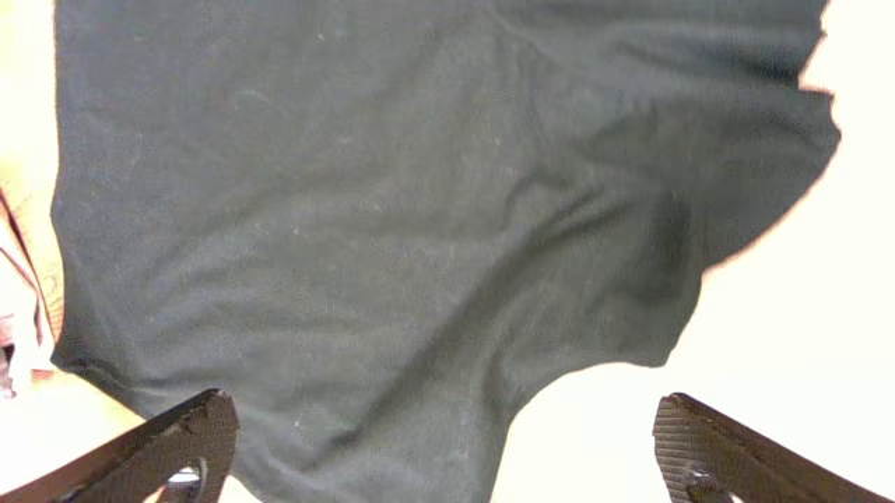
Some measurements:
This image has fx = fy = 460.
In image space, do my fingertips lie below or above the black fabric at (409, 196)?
The fingertips appear below the black fabric at (409, 196) in the image.
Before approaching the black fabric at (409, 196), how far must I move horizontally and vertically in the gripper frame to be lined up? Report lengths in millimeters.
It's 24 mm left and 21 mm down.
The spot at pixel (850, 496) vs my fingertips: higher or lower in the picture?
In the picture, the spot at pixel (850, 496) appears lower than the fingertips.
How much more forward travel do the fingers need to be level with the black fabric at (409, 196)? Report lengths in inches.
8.4 in or so.
